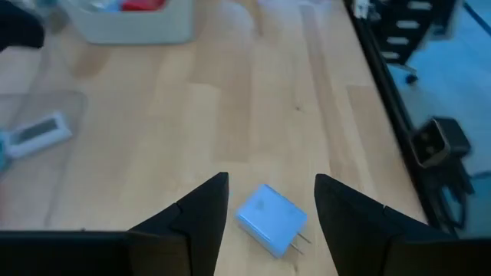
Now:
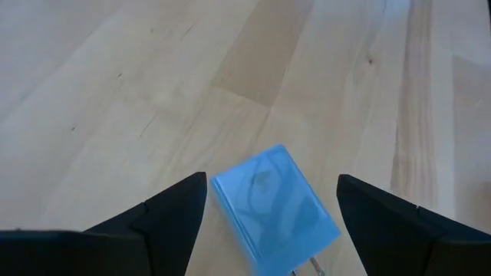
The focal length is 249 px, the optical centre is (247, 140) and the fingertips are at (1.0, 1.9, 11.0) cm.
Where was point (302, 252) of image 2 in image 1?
[290, 231]
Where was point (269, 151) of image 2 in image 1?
[258, 190]
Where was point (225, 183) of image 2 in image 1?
[242, 213]
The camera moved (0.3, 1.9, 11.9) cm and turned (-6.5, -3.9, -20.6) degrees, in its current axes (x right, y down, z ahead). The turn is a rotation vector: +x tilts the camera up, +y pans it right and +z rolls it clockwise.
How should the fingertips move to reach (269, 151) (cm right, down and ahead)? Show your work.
Match in image 1: (258, 190)
Lens distortion: small
Without the rotation = (258, 190) rotated by (6.5, 3.9, 20.6) degrees = (261, 165)
Disparity in y = 165 - 151 = 14 px
Pixels from centre = 165 - 140 = 25 px
Depth = (focal length * move down - pixels from centre * move ahead) / disparity = (249 * 1.9 - 25 * 11.9) / 14 = (473.1 - 297.5) / 14 = 175.6 / 14 = 12.5 cm
Right of the camera = (x - centre x) * depth / focal length = (269 - 247) * 12.5 / 249 = 1.1 cm
Down from the camera = (y - centre y) * depth / focal length = (151 - 140) * 12.5 / 249 = 0.6 cm
From the fingertips = (right, down, depth) - fingertips = (1.1, 0.6, 12.5) - (1.0, 1.9, 11.0) = (0.1, -1.3, 1.5) cm
If I closed now, would that point be between the fingertips? no
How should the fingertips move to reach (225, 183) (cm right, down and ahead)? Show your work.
Match in image 1: (242, 213)
Lens distortion: small, but there's too little parallax to triangulate reliably
Estimated depth ~ 12.1 cm
Right of the camera = (x - centre x) * depth / focal length = (225 - 247) * 12.1 / 249 = -1.1 cm
Down from the camera = (y - centre y) * depth / focal length = (183 - 140) * 12.1 / 249 = 2.1 cm
From the fingertips = (right, down, depth) - fingertips = (-1.1, 2.1, 12.1) - (1.0, 1.9, 11.0) = (-2.1, 0.2, 1.1) cm
If I closed now, would that point be between the fingertips? maybe
